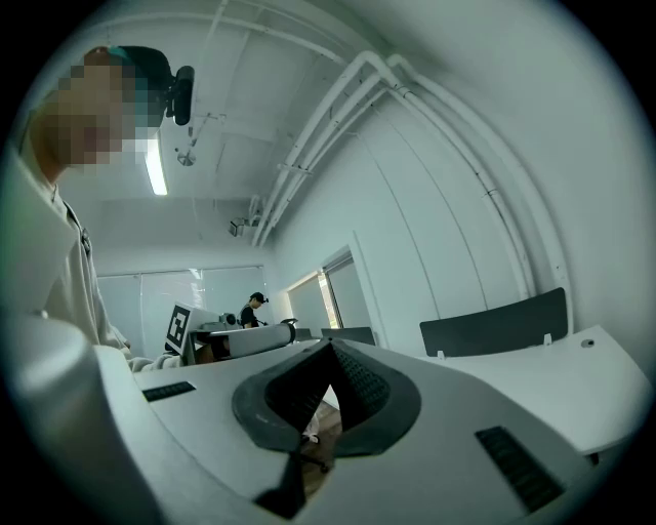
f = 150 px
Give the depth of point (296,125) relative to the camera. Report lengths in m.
1.77 m or so.
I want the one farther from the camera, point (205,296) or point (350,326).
Point (205,296) is more distant.
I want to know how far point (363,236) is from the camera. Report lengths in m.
Its depth is about 1.36 m.
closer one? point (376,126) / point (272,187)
Should be point (376,126).
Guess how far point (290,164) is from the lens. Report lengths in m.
It's about 1.56 m away.
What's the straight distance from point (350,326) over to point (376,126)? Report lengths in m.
2.16 m
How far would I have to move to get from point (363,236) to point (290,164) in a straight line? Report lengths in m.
My estimate is 1.17 m.
